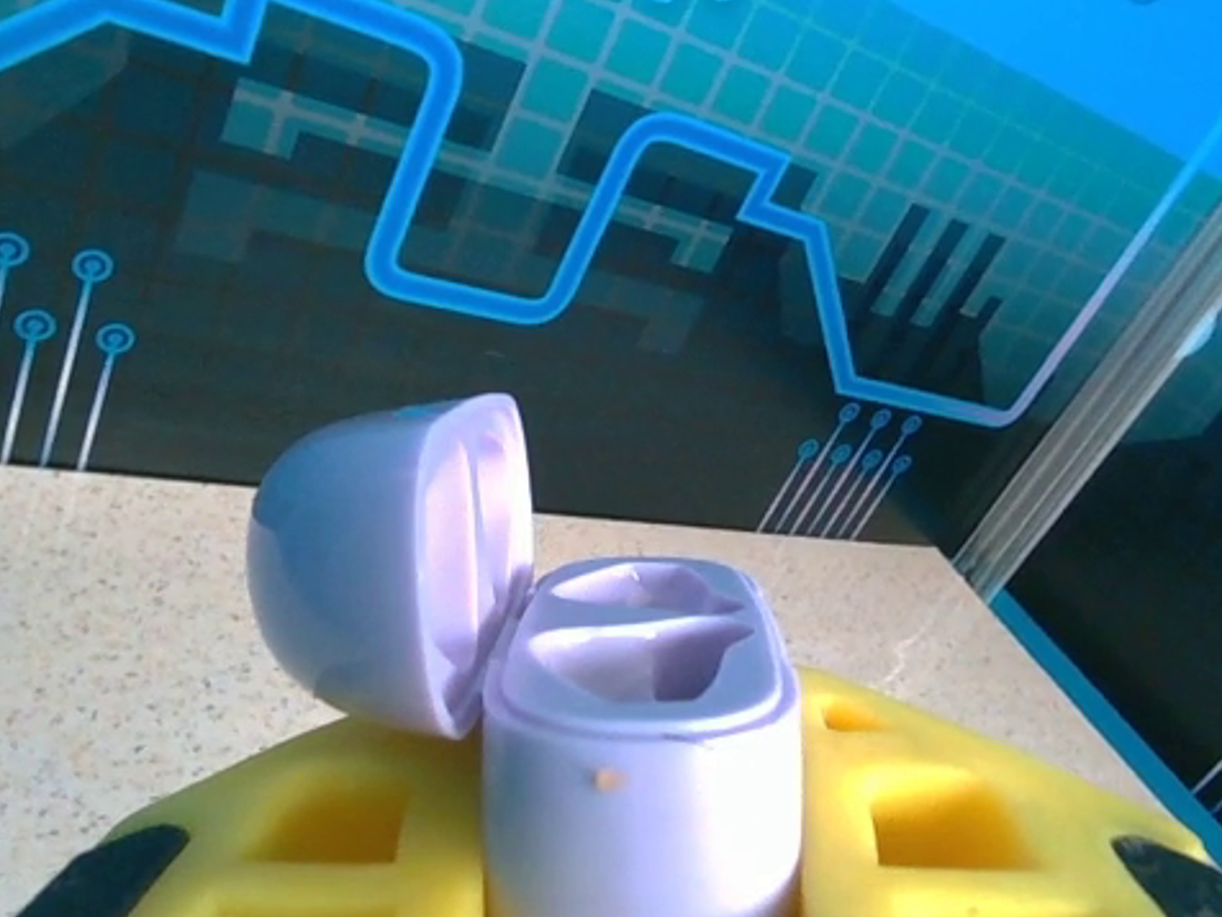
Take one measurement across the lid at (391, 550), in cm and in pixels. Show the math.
Actual span ≈ 2.0 cm
Edges: (391, 412), (391, 725)
Span in the image = 725 − 412 = 313 px
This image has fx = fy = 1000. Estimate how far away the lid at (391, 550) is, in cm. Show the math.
Distance = focal length × actual span ÷ span in the image = 1000 × 2.0 ÷ 313 = 6.4 cm
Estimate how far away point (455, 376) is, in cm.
61.9
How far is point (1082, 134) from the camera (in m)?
0.722
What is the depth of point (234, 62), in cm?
46.9
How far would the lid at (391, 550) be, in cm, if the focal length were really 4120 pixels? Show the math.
Distance = focal length × actual span ÷ span in the image = 4120 × 2.0 ÷ 313 = 26.3 cm
